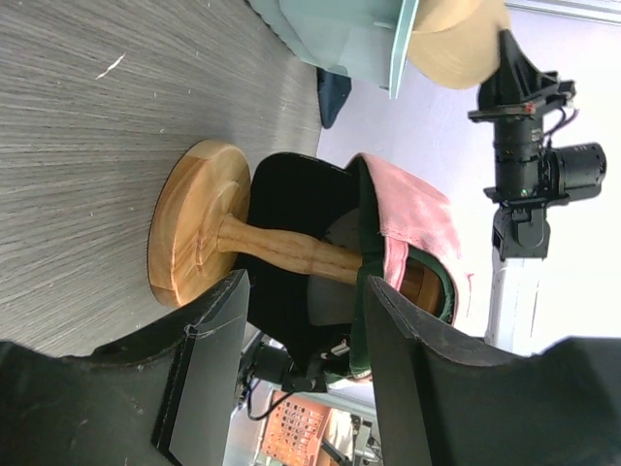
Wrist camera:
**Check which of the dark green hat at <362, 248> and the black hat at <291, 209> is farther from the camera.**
The black hat.

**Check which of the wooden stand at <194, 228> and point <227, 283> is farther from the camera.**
The wooden stand at <194, 228>.

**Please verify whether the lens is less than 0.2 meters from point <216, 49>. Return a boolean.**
False

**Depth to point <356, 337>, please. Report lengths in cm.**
23.1 centimeters.

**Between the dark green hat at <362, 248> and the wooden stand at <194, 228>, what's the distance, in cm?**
12.9 centimeters.

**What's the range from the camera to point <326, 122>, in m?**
0.800 meters.

